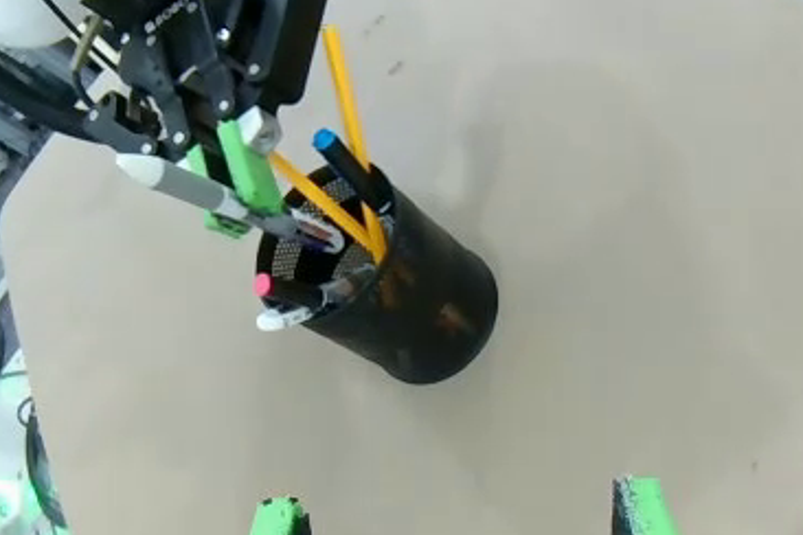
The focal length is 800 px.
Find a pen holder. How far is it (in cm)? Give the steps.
Pixel: (417, 319)
Edge pixels: (333, 340), (432, 220)
Size in the image = √((432 - 333)² + (340 - 220)²) = 156 px
Physical size ≈ 7.3 cm
Depth = focal length × physical size / size in the image = 800 × 7.3 / 156 = 37.4 cm
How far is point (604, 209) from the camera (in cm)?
40.0
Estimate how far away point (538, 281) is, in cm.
40.6
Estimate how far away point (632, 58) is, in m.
0.42
